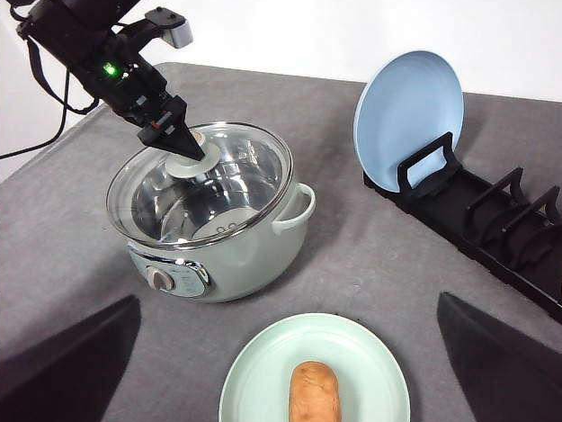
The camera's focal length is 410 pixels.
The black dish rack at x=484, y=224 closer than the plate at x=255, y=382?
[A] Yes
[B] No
B
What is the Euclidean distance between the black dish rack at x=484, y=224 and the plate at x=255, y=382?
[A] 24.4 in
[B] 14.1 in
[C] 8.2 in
B
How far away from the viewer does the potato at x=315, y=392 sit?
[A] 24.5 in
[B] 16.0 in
B
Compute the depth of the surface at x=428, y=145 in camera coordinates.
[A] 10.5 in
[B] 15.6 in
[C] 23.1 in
C
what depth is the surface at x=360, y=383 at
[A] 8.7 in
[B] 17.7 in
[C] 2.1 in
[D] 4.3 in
B
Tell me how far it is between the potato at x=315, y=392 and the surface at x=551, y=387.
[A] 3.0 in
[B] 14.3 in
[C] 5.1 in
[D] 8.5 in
B
